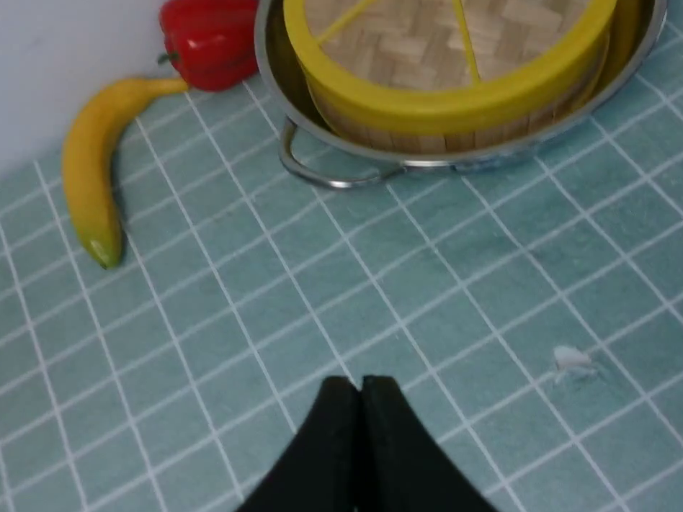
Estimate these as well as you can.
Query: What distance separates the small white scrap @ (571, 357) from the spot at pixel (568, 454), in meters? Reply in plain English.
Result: Measured point to point, the small white scrap @ (571, 357) and the spot at pixel (568, 454) are 0.057 m apart.
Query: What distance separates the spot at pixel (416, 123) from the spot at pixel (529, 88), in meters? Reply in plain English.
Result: Measured point to point, the spot at pixel (416, 123) and the spot at pixel (529, 88) are 0.068 m apart.
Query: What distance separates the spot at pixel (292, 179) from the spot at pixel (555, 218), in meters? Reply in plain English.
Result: Measured point to point, the spot at pixel (292, 179) and the spot at pixel (555, 218) are 0.190 m apart.
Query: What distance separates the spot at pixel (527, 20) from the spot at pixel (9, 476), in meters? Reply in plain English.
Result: Measured point to point, the spot at pixel (527, 20) and the spot at pixel (9, 476) are 0.444 m apart.
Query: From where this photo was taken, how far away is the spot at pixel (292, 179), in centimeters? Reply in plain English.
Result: The spot at pixel (292, 179) lies at roughly 48.9 cm from the camera.
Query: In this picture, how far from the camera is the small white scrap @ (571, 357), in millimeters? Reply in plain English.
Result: The small white scrap @ (571, 357) sits 390 mm from the camera.
